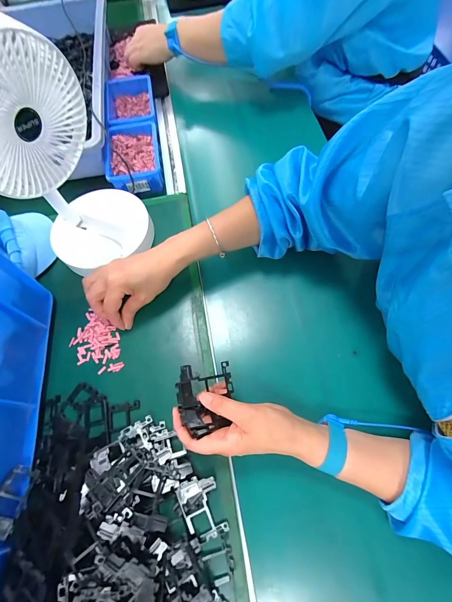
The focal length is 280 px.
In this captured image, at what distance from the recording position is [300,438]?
0.963 ft

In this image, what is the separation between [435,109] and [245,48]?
0.513 metres

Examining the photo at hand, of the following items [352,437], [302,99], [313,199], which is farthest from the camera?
[302,99]

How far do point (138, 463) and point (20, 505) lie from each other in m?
0.134

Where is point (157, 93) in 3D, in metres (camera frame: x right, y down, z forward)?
(-0.157, -0.474, 0.671)

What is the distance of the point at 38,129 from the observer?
1.065ft

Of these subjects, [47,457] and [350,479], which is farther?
[47,457]

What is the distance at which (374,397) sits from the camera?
372mm

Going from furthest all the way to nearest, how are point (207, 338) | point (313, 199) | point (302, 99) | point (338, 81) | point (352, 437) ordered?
point (338, 81)
point (302, 99)
point (207, 338)
point (313, 199)
point (352, 437)

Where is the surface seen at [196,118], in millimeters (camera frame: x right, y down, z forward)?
(-69, -422, 677)

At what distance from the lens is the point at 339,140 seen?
0.313 meters

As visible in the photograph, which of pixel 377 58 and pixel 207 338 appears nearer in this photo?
pixel 207 338

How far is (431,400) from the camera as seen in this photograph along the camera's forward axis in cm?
26.9

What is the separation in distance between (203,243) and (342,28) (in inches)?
22.85

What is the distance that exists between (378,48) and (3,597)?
1106 millimetres

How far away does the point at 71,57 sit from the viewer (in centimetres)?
69.1

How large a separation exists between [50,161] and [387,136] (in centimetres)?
37.8

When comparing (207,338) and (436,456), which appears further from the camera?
(207,338)

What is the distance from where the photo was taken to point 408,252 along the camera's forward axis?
276mm

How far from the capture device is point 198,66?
0.653m

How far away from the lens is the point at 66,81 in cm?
32.5

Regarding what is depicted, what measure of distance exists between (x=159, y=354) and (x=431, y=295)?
0.336m

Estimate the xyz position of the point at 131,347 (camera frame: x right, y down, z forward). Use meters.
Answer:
(-0.137, 0.071, 0.410)
